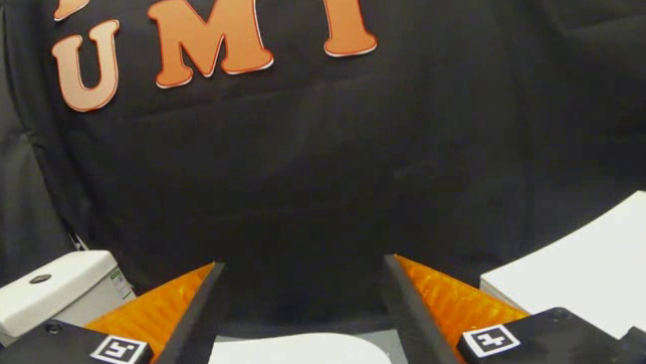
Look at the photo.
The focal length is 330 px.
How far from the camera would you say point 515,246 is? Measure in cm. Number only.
108.9

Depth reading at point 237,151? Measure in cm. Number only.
99.0

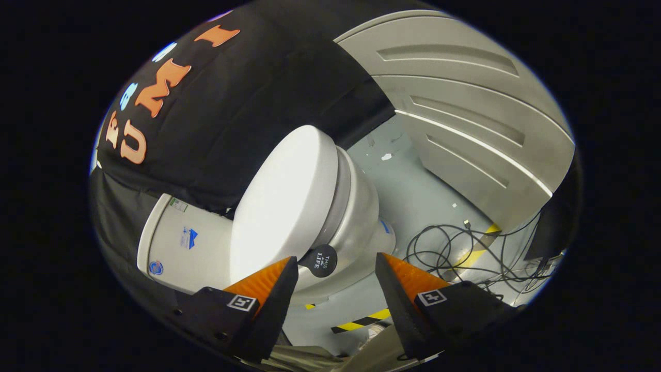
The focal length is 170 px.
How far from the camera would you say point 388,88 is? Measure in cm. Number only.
29.3

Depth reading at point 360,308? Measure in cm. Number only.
47.1

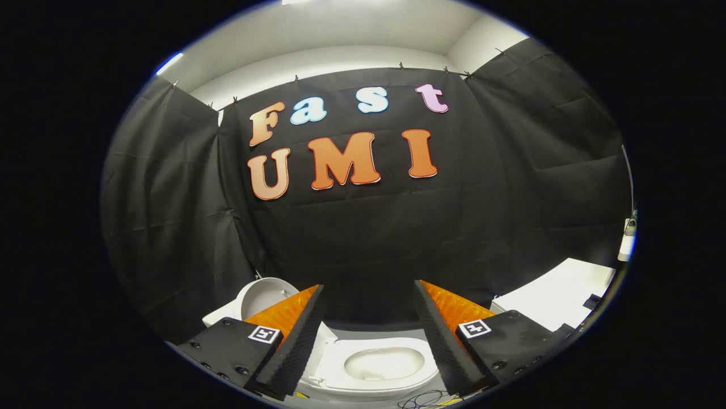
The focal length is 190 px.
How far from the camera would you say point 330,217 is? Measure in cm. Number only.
101.8

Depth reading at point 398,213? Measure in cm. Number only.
99.5

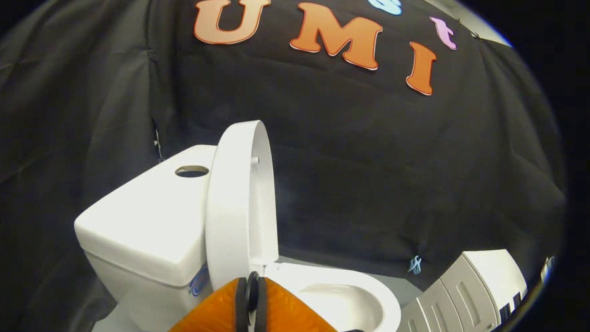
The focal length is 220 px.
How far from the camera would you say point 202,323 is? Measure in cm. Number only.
7.0

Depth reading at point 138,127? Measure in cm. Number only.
73.9

